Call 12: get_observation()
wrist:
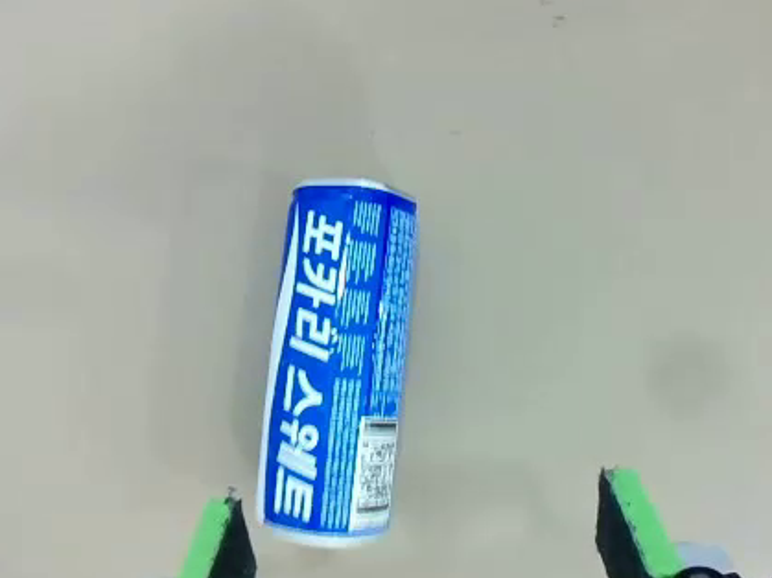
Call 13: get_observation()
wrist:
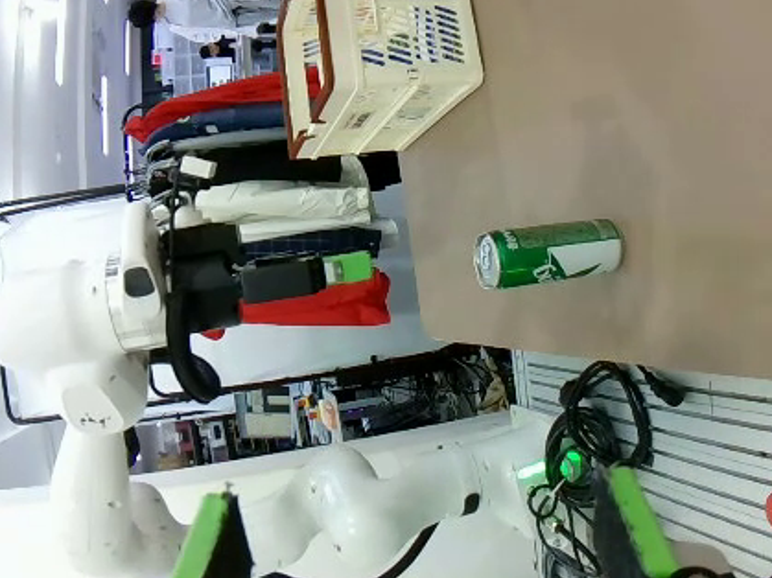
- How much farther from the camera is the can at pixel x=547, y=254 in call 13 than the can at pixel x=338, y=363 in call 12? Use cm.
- 34.3cm
